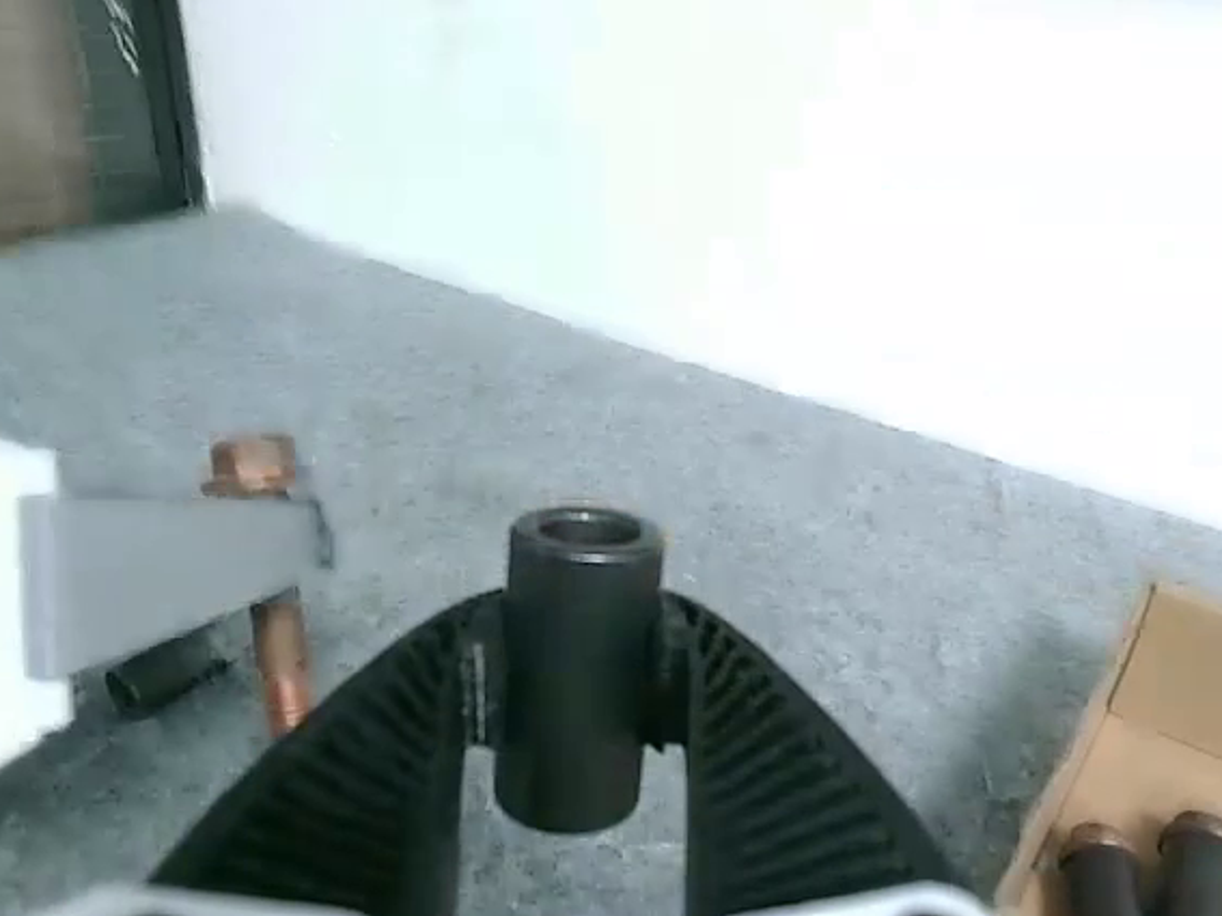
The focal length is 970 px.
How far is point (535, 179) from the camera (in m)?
0.56
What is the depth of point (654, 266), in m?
0.54
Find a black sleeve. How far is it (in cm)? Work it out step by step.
Location: (578, 671)
Opposite edges: (563, 833), (585, 506)
Apparent span = √((585 - 563)² + (833 - 506)²) = 328 px
Real span ≈ 4.1 cm
Distance = focal length × real span / apparent span = 970 × 4.1 / 328 = 12.1 cm
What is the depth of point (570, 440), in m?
0.45
